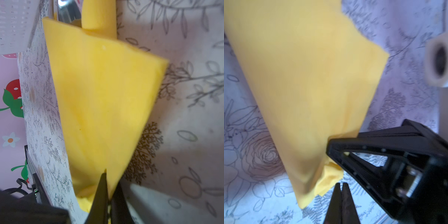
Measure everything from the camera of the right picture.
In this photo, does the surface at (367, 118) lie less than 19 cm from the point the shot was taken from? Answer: Yes
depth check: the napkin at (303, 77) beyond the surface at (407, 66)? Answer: No
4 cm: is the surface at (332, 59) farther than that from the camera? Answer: Yes
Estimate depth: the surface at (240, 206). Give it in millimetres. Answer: Approx. 93 mm
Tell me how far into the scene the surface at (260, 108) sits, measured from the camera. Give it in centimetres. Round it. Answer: Approx. 9 cm
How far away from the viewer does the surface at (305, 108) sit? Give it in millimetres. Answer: Approx. 92 mm
